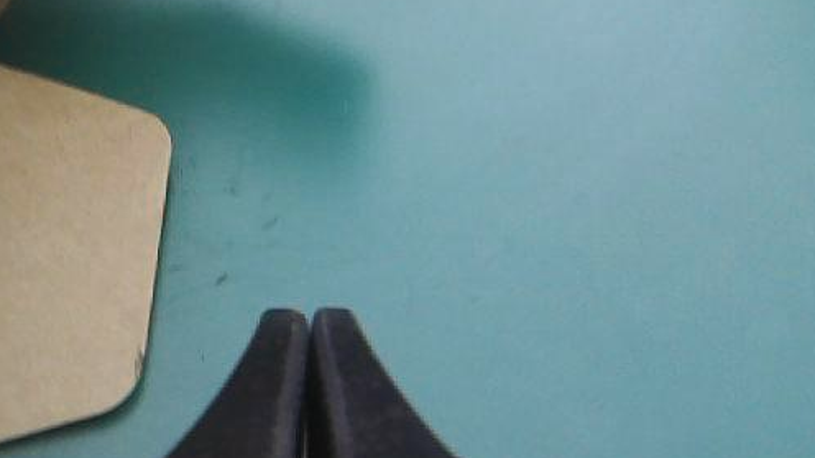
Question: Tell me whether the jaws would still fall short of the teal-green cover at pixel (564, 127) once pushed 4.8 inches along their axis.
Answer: Yep.

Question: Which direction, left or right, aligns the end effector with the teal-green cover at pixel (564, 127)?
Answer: The answer is right.

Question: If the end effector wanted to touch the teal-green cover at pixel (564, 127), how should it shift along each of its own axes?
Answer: Shift 4.6 inches right, 1.8 inches down and 9.6 inches forward.

